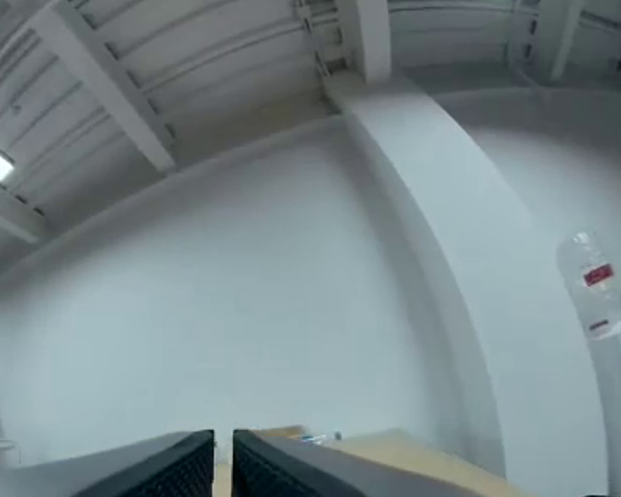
**So how far away from us is the surface at (62, 411) in this picture? I need it in m. Answer in a sentence.**
Relative to the camera, the surface at (62, 411) sits at a depth of 1.0 m.

**What distance is the surface at (21, 171) from the camera at? I need it in m. Answer in a sentence.**
The distance between the camera and the surface at (21, 171) comes out to 1.4 m.

**When you look at this photo, can you tell me which of the two, the surface at (59, 245) or the surface at (131, 420), is positioned farther away from the camera that took it? Answer in a sentence.**
Ranking the surface at (59, 245) and the surface at (131, 420) by depth, the farther comes out as the surface at (59, 245).

**How far is the surface at (21, 171) located from the surface at (131, 420)? I need it in m. Answer in a sentence.**
The surface at (21, 171) and the surface at (131, 420) are 2.3 m apart.

